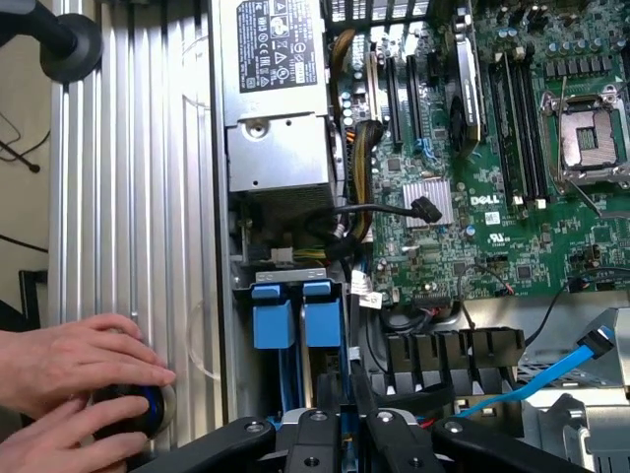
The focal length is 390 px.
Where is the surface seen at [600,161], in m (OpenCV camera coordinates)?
(0.272, -0.076, 0.364)

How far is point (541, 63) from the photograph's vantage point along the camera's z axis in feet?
1.246

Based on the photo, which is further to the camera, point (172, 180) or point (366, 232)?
point (172, 180)

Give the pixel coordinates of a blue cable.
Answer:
[549,377]

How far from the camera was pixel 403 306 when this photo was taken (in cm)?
37.9

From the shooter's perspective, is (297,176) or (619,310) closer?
(297,176)

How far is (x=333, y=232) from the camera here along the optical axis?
1.256 ft

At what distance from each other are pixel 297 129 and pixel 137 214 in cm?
26.9

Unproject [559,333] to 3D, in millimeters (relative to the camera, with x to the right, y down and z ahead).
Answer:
(234, 88, 365)

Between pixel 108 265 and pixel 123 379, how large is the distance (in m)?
0.138

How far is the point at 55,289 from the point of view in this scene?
0.431 metres

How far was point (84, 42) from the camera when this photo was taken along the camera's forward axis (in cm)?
45.3

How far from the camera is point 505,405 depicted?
0.901ft

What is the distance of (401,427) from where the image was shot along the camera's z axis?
102 millimetres

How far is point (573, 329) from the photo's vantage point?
1.196 feet

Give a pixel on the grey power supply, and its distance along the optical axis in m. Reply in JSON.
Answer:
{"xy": [272, 60], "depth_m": 0.249}

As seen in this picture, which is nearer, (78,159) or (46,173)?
(78,159)

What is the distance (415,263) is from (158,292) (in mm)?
273

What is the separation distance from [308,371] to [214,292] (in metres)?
0.203
